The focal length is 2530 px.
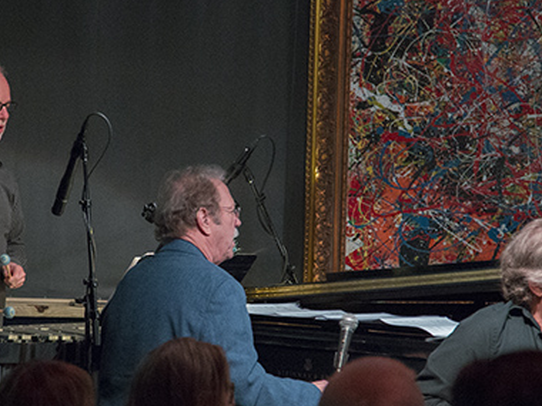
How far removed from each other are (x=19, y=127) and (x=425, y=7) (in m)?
1.99

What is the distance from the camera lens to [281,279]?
12011 mm

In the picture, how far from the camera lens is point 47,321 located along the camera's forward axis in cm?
1189

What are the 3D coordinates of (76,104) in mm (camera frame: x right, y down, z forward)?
(-911, -460, 11842)

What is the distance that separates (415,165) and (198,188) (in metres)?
4.73

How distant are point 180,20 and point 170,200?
15.2 feet

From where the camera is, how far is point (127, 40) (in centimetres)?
1189

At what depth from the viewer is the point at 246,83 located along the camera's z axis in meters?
12.0

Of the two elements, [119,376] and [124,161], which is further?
[124,161]

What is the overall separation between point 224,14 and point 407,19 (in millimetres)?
862

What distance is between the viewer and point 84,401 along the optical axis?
496cm

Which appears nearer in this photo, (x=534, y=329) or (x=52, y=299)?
(x=534, y=329)

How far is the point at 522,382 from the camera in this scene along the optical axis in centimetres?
325

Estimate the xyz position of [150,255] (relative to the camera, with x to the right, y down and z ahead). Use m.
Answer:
(-0.35, 0.15, 7.29)

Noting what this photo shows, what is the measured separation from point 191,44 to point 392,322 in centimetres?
372

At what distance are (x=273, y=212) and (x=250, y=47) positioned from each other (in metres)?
0.80

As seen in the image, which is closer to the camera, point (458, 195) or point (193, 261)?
point (193, 261)

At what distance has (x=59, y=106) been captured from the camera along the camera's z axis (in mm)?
11834

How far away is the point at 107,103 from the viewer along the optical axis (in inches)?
467

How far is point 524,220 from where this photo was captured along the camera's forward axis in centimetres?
1191

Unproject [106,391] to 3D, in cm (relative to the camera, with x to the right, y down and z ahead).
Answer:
(-46, 53, 705)
